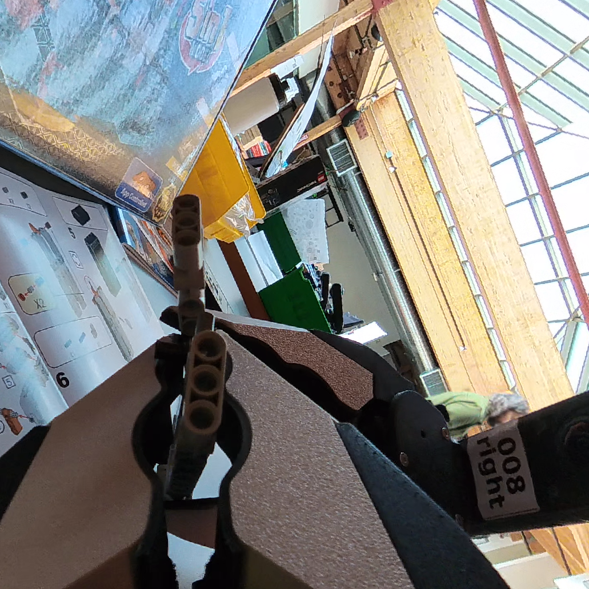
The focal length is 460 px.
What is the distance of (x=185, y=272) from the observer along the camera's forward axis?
0.380 ft

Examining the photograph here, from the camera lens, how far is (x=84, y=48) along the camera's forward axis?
0.209 m

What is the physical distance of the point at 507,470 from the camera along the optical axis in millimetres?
212

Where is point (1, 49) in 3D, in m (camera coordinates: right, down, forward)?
(-0.109, -0.088, 0.169)

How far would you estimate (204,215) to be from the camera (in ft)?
1.977

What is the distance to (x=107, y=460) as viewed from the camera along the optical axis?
0.077 meters

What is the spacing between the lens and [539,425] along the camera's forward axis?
0.679ft

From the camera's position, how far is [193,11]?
0.278m

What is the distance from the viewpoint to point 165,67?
0.276 metres

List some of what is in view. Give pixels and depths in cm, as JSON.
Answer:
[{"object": "tan beam", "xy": [203, 399], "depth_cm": 9.3}]

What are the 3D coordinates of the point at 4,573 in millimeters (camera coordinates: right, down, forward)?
(-42, 40, 53)
